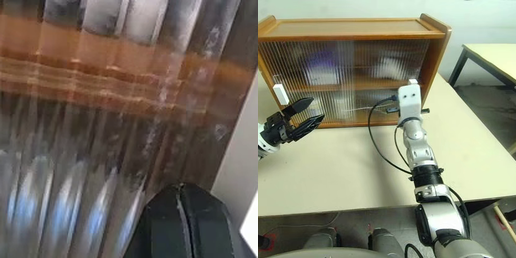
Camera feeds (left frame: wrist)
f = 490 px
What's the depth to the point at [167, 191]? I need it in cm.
9.0 cm
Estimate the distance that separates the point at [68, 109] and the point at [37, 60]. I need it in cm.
1.2 cm
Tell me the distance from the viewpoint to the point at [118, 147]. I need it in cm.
10.9 cm
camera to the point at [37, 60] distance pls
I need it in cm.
9.8 cm
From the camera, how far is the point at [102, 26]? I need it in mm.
97 mm
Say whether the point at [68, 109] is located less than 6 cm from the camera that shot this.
no
